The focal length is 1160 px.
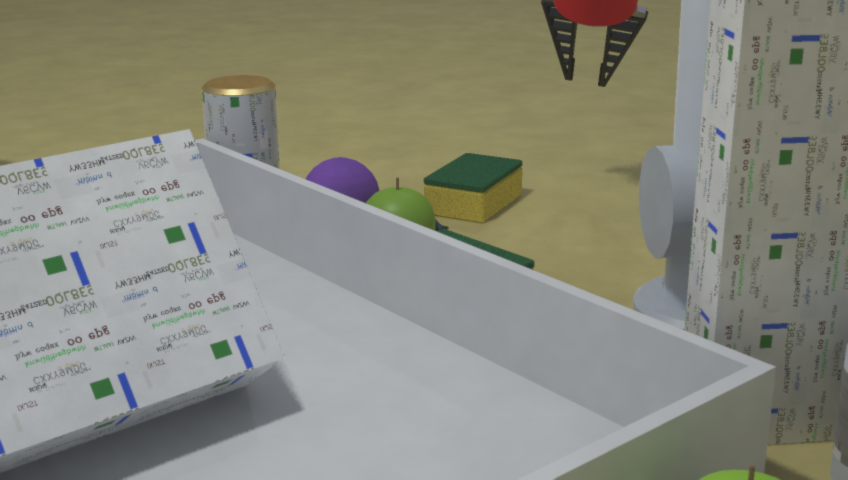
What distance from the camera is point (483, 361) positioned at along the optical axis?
2.578ft

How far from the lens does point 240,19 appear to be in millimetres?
2069

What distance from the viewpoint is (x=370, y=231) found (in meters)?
0.860

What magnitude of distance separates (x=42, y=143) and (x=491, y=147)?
0.506m

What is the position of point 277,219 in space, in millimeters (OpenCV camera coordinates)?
(-121, -17, 960)

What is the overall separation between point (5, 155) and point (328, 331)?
60.5cm

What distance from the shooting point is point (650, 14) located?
2.092 m

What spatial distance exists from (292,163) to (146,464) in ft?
1.989

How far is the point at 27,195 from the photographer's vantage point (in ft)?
2.173

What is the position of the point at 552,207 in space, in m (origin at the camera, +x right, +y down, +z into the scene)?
(0.121, -0.031, 1.094)

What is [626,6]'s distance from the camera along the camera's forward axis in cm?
100.5

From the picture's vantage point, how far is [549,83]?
62.20 inches

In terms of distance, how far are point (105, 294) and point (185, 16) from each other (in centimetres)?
152.3

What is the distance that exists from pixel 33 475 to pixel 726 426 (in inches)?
15.02

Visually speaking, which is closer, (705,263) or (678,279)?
(705,263)

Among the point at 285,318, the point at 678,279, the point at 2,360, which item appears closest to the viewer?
the point at 2,360

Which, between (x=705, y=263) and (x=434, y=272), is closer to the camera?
(x=705, y=263)

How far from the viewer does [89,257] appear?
66.7 cm

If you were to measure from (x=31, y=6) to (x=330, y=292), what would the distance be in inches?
61.41

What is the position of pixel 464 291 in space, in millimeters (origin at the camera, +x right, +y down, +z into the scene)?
(28, 35, 791)

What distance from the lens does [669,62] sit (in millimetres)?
1703

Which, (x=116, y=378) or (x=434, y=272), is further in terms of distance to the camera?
(x=434, y=272)

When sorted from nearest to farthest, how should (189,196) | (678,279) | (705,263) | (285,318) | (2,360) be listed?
1. (2,360)
2. (705,263)
3. (189,196)
4. (678,279)
5. (285,318)
